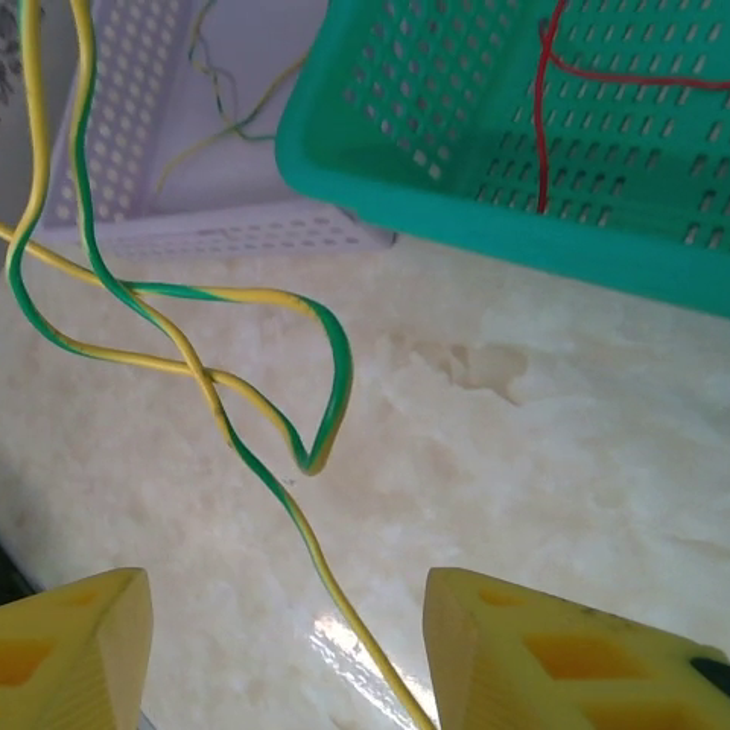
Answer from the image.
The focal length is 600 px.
State the up/down offset of the teal basket seen at [408, 130] from the gripper's pointing line in the gripper's frame.
1: 52 mm up
2: 52 mm down
Answer: 1
What lateral correction lines the TCP up with the teal basket seen at [408, 130]?
1: 61 mm to the left
2: 61 mm to the right
Answer: 2
